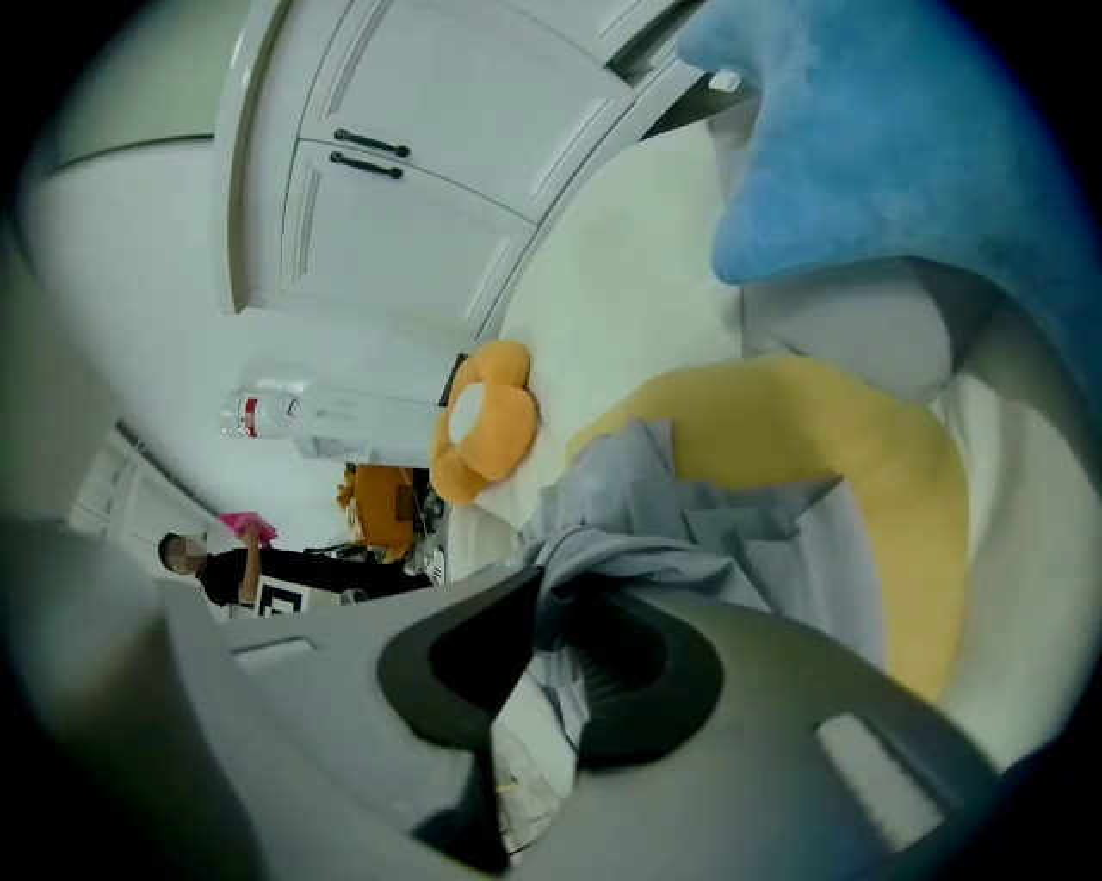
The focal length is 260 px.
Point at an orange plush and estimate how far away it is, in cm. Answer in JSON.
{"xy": [484, 436], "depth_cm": 36.3}
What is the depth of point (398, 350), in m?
1.062
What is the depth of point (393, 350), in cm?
105.0
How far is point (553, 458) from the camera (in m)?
0.331
